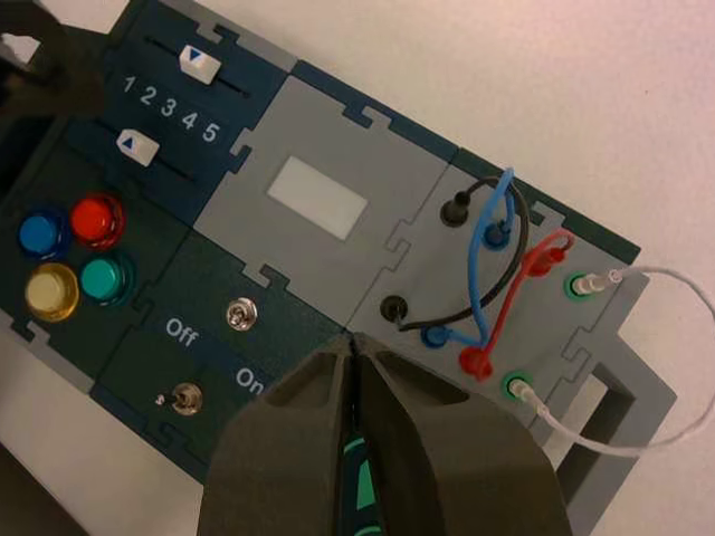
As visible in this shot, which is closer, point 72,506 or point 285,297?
point 285,297

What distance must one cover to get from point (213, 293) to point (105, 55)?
155 millimetres

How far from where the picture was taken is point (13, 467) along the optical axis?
505 mm

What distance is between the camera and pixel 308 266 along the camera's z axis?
0.805 ft

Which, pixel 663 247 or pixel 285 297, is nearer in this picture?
pixel 285 297

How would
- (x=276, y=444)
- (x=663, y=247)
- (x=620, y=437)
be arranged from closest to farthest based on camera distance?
(x=276, y=444)
(x=620, y=437)
(x=663, y=247)

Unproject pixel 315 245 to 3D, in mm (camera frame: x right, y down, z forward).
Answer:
(-22, -12, 246)

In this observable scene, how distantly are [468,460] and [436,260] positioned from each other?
0.563ft

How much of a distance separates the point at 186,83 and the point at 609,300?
0.810 feet

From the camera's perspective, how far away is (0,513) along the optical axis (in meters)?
0.446

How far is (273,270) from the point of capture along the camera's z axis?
9.71 inches

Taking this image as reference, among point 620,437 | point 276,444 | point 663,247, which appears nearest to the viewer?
point 276,444

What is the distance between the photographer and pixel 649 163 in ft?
1.058

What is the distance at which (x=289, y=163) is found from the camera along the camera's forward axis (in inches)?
9.88

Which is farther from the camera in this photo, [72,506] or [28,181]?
[72,506]

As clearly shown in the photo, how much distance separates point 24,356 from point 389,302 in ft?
0.969

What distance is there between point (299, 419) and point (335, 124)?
0.647 feet

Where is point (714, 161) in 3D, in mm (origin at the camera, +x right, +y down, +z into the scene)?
(227, -68, 320)

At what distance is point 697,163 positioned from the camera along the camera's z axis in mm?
320

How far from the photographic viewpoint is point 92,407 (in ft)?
1.100

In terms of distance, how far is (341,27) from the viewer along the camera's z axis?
13.66 inches

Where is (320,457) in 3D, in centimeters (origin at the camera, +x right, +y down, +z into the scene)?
(-0.6, 2.9, 7.2)

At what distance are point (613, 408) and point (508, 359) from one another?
5.9 centimetres
